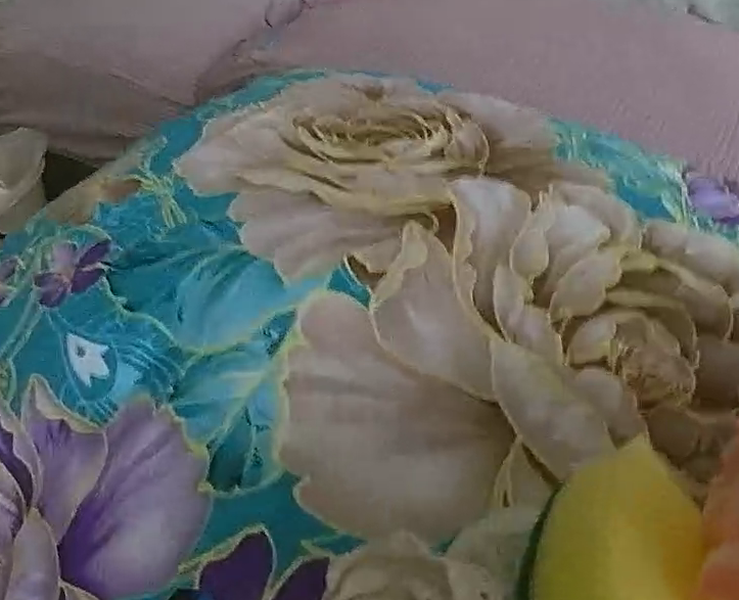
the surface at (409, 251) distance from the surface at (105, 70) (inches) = 24
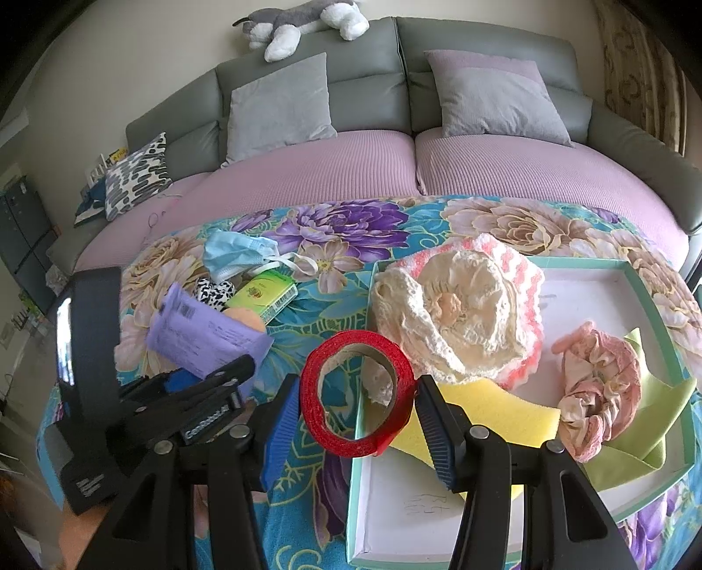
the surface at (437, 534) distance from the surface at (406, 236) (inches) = 12
